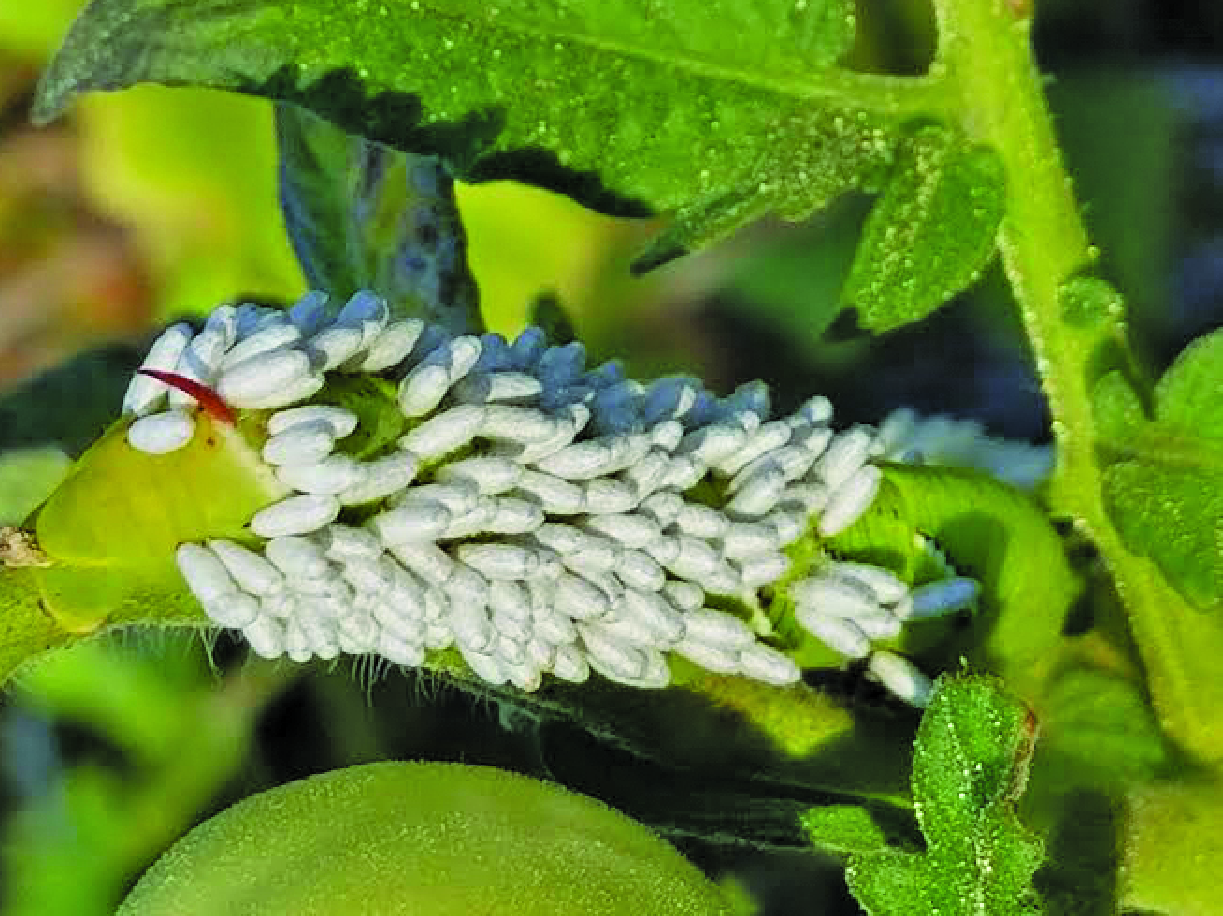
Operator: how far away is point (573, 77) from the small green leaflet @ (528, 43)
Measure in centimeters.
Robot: 0.3 centimeters.
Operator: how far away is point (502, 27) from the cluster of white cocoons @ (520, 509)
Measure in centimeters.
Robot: 2.9 centimeters.
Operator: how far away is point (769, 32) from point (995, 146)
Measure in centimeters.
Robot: 1.3 centimeters.
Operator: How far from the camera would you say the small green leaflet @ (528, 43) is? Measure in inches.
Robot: 6.6 inches.
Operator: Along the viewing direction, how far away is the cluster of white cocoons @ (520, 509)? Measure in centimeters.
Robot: 14.8 centimeters.
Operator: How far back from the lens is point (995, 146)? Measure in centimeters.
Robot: 16.9 centimeters.
